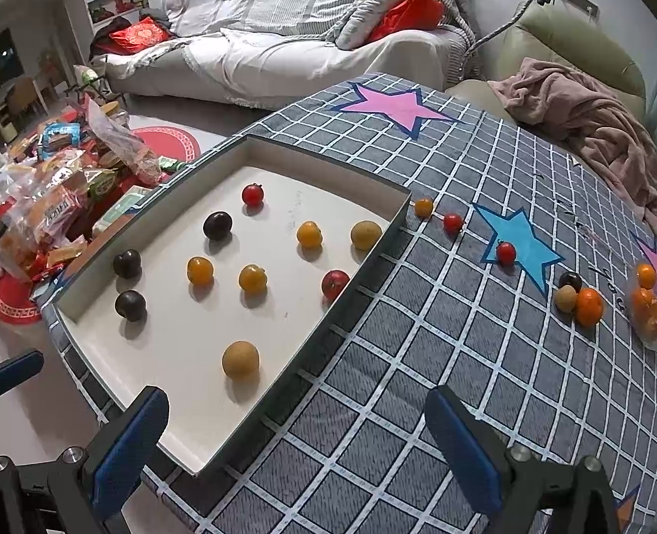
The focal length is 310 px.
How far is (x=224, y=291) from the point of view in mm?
240

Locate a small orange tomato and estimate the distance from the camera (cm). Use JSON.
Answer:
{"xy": [423, 207], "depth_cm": 30.2}

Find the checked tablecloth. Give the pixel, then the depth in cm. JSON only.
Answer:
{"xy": [403, 360], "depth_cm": 21.5}

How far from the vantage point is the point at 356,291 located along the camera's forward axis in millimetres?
251

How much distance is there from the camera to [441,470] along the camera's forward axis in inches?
6.53

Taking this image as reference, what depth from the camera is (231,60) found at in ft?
3.808

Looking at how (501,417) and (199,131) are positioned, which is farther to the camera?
(199,131)

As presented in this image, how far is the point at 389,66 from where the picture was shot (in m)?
0.821

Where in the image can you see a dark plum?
[570, 281]

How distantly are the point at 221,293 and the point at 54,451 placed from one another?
3.132 ft

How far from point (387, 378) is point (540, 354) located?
152mm

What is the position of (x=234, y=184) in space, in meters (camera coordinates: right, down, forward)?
(-0.104, -0.095, 0.328)

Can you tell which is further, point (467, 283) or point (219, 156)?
point (219, 156)

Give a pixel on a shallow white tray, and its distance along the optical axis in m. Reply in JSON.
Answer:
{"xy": [184, 440], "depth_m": 0.168}

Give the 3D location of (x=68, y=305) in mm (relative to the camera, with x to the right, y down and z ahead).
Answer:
(-238, 28, 206)

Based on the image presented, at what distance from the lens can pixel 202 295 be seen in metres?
0.237

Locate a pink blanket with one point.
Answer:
(602, 126)

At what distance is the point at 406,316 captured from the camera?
23.7cm

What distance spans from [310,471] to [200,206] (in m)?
0.274

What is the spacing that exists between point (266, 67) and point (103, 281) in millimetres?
1216

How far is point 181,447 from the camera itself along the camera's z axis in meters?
0.165

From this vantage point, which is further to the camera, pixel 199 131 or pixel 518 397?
pixel 199 131
